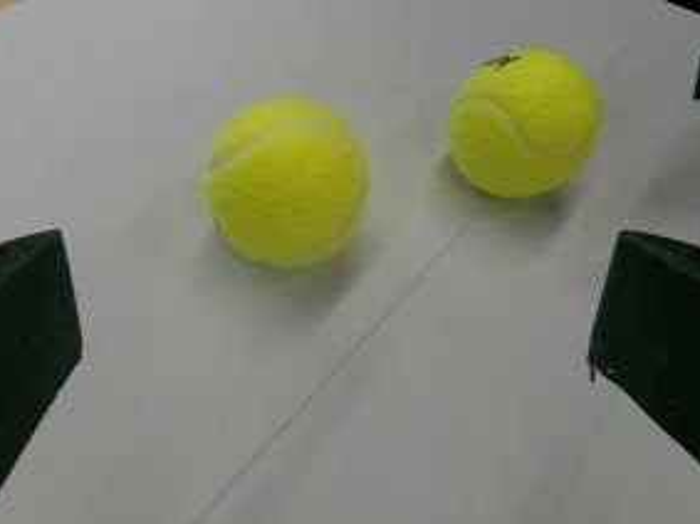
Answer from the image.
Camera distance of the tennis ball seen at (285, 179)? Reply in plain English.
The distance from the camera to the tennis ball seen at (285, 179) is 7.4 inches.
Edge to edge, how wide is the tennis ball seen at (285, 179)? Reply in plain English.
For the tennis ball seen at (285, 179), the width is 2.4 inches.
